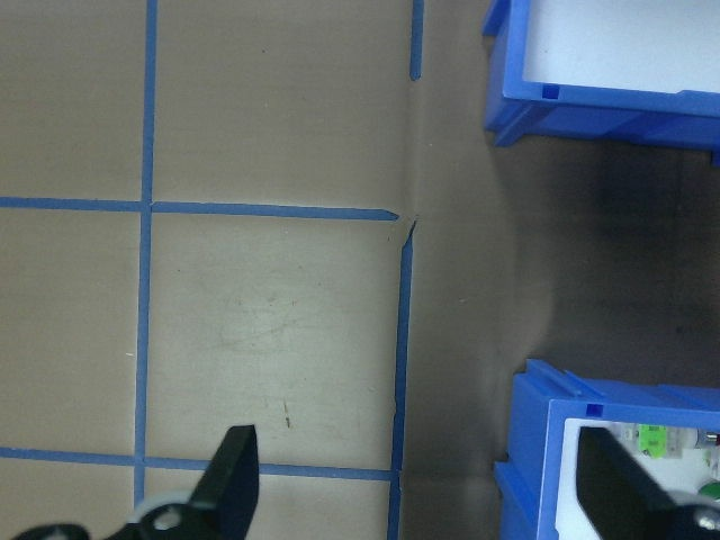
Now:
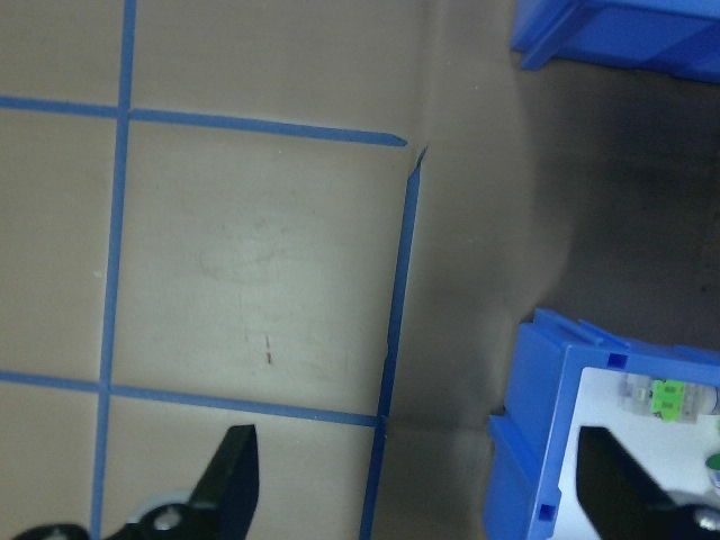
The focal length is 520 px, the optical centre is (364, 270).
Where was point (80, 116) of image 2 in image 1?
[108, 214]
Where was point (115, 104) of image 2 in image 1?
[138, 199]
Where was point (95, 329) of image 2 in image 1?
[127, 404]
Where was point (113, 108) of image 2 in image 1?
[136, 203]
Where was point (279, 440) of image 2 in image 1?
[303, 499]
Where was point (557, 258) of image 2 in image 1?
[543, 311]
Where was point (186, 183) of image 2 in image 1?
[204, 267]
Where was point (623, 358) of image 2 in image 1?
[600, 407]
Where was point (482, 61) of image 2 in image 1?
[459, 142]
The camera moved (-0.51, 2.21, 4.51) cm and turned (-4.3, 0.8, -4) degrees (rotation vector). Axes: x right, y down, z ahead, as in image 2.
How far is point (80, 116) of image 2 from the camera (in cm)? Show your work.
Match in image 1: (108, 214)
Lens distortion: small
Without the rotation = (108, 214) rotated by (4.3, -0.8, 4) degrees = (102, 155)
Shift in y = 155 - 116 = 39 px
Pixels from centre = 155 - 270 = -115 px
Depth = (focal length * move down - pixels from centre * move ahead) / shift = (520 * 2.21 - (-115) * 4.51) / 39 = (1149.2 - (-518.65)) / 39 = 1667.85 / 39 = 42.8 cm
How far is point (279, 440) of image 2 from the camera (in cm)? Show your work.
Match in image 1: (303, 499)
Lens distortion: small
Without the rotation = (303, 499) rotated by (4.3, -0.8, 4) degrees = (283, 449)
Shift in y = 449 - 440 = 9 px, too small to triangulate
Depth by eye ~ 44.0 cm
